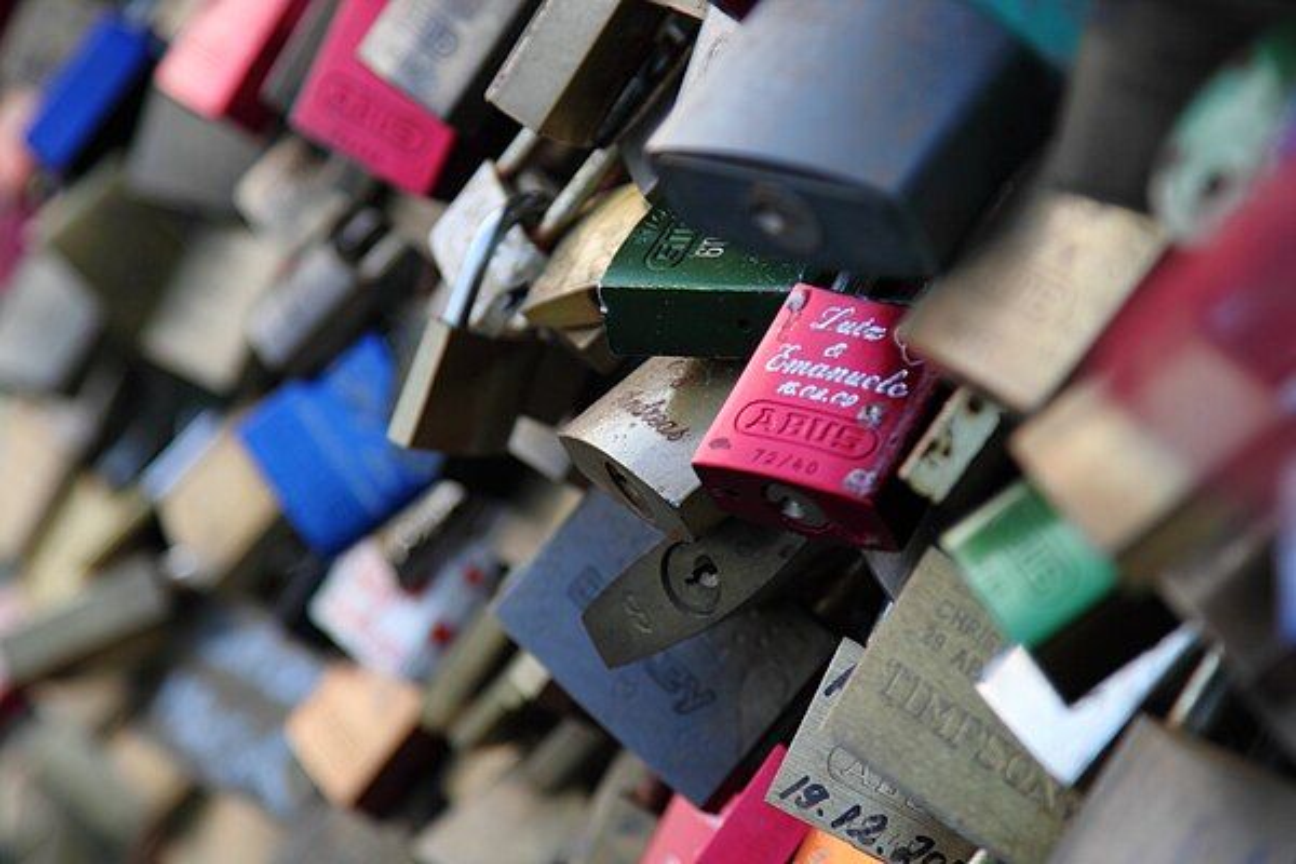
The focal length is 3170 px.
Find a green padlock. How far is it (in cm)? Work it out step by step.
Position in the image: (687, 292)
Edges: (599, 288), (785, 297)
Span in pixels = sqrt((785 - 599)**2 + (297 - 288)**2) = 186 px
Physical span ~ 3.8 cm
Depth = focal length * physical span / span in pixels = 3170 * 3.8 / 186 = 64.8 cm
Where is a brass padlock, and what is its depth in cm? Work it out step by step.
Position in the image: (467, 361)
Edges: (443, 450), (515, 197)
Span in pixels = sqrt((515 - 443)**2 + (450 - 197)**2) = 263 px
Physical span ~ 6.2 cm
Depth = focal length * physical span / span in pixels = 3170 * 6.2 / 263 = 74.7 cm
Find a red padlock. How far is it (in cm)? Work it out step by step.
Position in the image: (821, 422)
Edges: (787, 528), (862, 299)
Span in pixels = sqrt((862 - 787)**2 + (528 - 299)**2) = 241 px
Physical span ~ 4.6 cm
Depth = focal length * physical span / span in pixels = 3170 * 4.6 / 241 = 60.5 cm
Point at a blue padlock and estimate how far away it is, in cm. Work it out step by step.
Position in the image: (338, 450)
Edges: (331, 554), (348, 348)
Span in pixels = sqrt((348 - 331)**2 + (554 - 348)**2) = 207 px
Physical span ~ 6.0 cm
Depth = focal length * physical span / span in pixels = 3170 * 6.0 / 207 = 91.9 cm
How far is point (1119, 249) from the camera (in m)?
0.536
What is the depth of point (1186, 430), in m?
0.480
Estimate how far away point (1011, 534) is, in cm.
54.1
